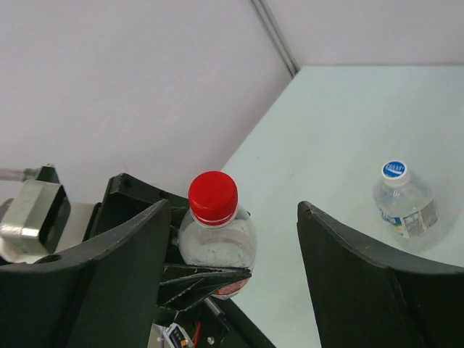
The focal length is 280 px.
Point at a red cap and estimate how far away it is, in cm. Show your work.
Pixel: (213, 195)
Endpoints: (213, 171), (213, 225)
Size in the image = 225 - 171 = 54 px
Actual size: about 3.5 cm
Distance from the camera = focal length * actual size / size in the image = 280 * 3.5 / 54 = 18.1 cm
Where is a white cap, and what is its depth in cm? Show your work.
Pixel: (395, 173)
Endpoints: (393, 161), (398, 186)
Size in the image = sqrt((398 - 393)^2 + (186 - 161)^2) = 25 px
Actual size: about 3.1 cm
Distance from the camera = focal length * actual size / size in the image = 280 * 3.1 / 25 = 34.7 cm
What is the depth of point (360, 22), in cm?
68.3
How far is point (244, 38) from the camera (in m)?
0.847
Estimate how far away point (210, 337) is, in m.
0.561
